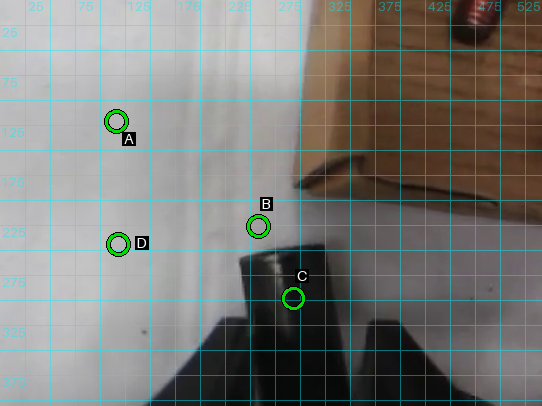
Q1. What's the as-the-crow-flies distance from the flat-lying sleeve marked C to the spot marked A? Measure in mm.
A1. 51 mm

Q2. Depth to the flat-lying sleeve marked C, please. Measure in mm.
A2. 119 mm

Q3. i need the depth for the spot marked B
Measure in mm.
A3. 133 mm

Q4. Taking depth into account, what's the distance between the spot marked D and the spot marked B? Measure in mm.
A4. 29 mm

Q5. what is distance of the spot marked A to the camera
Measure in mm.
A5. 131 mm

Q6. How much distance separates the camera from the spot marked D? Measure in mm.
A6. 129 mm

